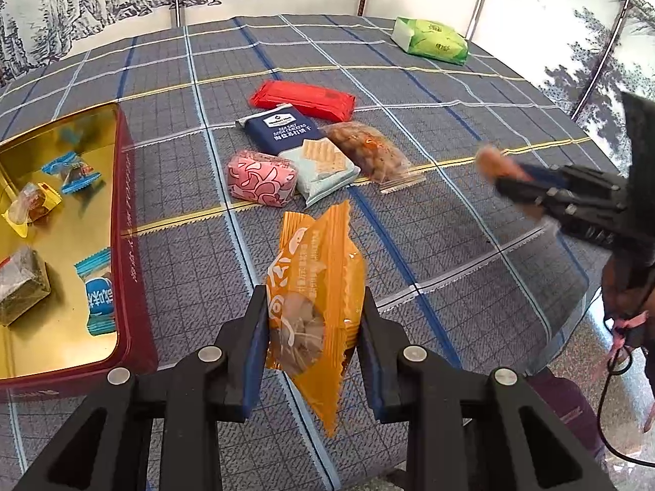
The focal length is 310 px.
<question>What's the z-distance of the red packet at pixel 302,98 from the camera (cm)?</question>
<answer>Roughly 32.2cm.</answer>
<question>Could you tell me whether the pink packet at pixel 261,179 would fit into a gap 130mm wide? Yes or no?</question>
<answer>Yes.</answer>
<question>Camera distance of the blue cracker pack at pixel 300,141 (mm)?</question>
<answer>Roughly 269mm.</answer>
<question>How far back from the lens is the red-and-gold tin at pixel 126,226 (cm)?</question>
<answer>Roughly 17.9cm.</answer>
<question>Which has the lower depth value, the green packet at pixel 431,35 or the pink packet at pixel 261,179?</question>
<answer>The pink packet.</answer>
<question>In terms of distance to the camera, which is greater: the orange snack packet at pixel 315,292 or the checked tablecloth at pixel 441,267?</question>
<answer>The checked tablecloth.</answer>
